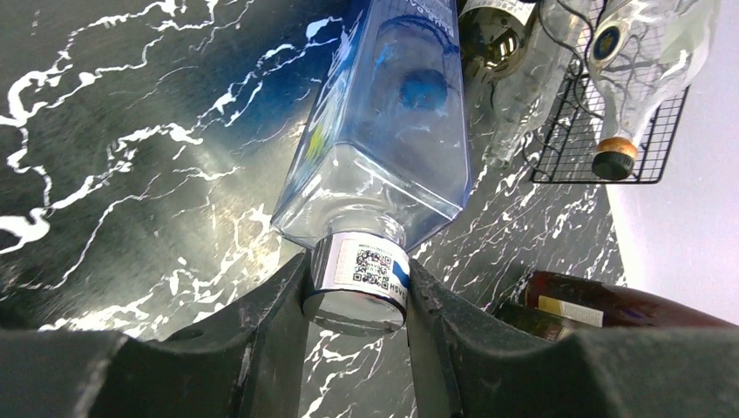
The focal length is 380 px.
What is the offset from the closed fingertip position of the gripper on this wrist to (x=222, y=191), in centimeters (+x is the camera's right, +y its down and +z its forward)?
(-9.9, -3.3, 12.2)

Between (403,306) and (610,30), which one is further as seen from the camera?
(610,30)

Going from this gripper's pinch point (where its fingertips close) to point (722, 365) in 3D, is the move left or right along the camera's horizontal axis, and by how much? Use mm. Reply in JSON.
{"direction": "right", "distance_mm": 33}

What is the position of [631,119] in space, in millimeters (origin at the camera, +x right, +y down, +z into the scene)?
(221, -77, 306)

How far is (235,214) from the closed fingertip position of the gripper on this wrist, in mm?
159

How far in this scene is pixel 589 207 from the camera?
2.141 ft

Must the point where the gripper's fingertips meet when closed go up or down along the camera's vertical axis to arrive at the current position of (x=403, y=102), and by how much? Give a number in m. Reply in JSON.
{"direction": "up", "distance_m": 0.064}

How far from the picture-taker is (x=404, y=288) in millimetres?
122

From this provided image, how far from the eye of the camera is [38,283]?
21.3cm

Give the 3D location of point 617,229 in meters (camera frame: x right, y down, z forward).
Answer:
(0.504, 0.033, 0.738)

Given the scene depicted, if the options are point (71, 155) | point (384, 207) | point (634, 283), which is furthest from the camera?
point (634, 283)

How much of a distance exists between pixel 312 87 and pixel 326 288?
0.23m

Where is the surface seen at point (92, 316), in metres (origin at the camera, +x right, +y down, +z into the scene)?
(-0.167, 0.064, 0.230)

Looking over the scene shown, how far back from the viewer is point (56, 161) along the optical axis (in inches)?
8.38

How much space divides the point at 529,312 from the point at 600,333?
49.5 cm

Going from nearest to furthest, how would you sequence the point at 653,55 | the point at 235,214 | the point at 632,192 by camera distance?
the point at 235,214
the point at 653,55
the point at 632,192

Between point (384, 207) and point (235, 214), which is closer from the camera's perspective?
point (384, 207)

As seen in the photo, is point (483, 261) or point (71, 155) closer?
point (71, 155)

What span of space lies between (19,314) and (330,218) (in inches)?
7.89

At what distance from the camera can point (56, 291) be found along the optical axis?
8.59 inches

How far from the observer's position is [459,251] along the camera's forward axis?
442 millimetres

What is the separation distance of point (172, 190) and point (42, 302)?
96mm

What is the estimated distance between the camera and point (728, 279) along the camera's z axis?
0.69m

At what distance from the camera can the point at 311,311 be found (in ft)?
0.41

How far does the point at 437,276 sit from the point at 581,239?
370 mm

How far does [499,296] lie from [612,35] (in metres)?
0.32

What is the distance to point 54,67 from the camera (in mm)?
209
